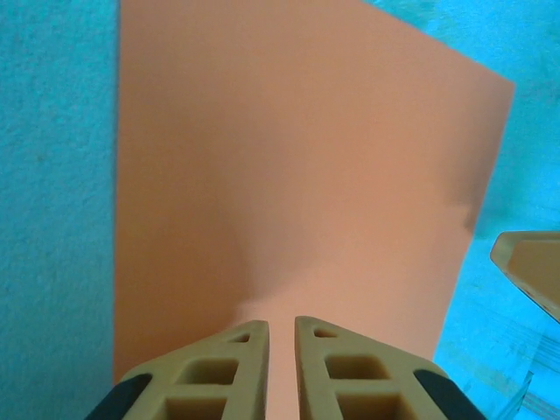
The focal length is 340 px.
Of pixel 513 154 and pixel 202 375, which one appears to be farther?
pixel 513 154

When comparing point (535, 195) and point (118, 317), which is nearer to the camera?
point (118, 317)

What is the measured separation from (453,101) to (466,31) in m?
0.027

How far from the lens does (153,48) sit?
0.065 m

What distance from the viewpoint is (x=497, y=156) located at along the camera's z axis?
19.2cm

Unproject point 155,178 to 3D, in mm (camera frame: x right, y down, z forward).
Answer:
(-26, -6, 73)

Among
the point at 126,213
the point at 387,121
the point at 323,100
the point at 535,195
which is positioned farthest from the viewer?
the point at 535,195

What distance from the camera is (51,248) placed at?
0.064m

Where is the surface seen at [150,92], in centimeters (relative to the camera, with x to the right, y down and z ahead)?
(-2.5, -2.3, 6.7)

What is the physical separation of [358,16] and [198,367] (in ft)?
0.325

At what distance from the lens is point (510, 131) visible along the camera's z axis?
19.3cm

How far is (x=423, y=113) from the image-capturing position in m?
0.131

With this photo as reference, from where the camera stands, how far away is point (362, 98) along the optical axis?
10.6cm

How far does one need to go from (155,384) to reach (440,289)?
0.591 ft

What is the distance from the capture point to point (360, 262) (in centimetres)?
13.4

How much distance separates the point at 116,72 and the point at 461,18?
0.129 metres

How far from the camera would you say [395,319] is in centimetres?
17.0
